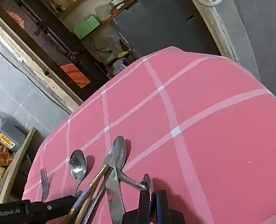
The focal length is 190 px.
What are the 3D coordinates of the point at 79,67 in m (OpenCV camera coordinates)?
(-0.484, -0.386, 1.466)

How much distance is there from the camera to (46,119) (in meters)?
0.81

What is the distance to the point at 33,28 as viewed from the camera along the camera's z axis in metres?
1.27

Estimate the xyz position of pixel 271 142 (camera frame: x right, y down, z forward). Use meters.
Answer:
(0.091, 0.017, 0.102)

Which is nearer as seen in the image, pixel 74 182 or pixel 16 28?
pixel 74 182

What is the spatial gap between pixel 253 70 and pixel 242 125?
85.8 cm

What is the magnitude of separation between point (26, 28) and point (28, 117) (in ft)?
3.22

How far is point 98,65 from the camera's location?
1.65 meters

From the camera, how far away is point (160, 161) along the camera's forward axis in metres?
0.15

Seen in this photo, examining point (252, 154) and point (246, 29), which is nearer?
point (252, 154)

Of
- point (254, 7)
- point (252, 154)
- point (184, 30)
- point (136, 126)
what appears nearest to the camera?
point (252, 154)

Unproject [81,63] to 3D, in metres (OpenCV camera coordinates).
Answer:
(-0.461, -0.409, 1.462)

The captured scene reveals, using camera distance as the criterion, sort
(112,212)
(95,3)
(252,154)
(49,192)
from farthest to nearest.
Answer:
(95,3) → (49,192) → (112,212) → (252,154)

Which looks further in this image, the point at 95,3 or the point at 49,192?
the point at 95,3

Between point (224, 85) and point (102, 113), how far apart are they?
0.21m

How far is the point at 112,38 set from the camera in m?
1.88

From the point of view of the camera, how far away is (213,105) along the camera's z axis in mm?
157

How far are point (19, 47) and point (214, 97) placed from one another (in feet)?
2.60

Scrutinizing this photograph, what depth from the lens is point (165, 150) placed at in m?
0.16

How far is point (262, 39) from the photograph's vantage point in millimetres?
609

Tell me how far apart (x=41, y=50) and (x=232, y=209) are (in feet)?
3.06

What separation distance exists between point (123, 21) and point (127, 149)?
96.0 cm

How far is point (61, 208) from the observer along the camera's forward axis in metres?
0.17
